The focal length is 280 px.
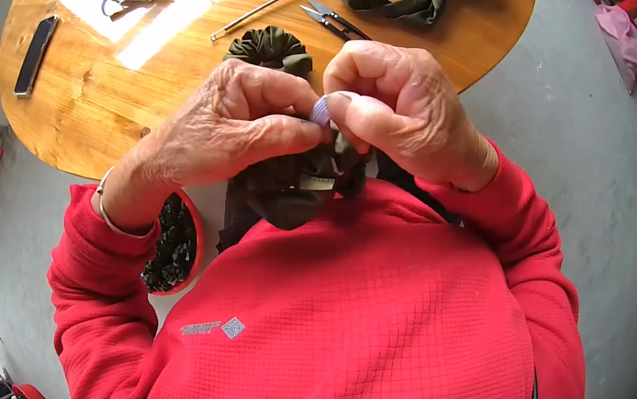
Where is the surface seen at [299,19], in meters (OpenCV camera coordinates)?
(-0.017, -0.206, 0.278)

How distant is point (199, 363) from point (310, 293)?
0.290 feet

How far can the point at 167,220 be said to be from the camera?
2.763 feet

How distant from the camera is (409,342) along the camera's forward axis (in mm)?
151

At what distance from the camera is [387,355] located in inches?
5.60

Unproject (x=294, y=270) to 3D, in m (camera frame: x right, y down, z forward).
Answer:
(-0.017, 0.053, 0.206)

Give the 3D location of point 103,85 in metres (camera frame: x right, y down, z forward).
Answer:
(-0.295, -0.152, 0.282)

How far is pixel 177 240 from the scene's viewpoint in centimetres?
84.2

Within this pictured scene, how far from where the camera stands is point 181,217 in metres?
0.857

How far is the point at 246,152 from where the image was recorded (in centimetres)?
14.1

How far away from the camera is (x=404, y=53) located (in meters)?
0.128

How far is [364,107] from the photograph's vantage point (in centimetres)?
13.7

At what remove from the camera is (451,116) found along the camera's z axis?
0.134m
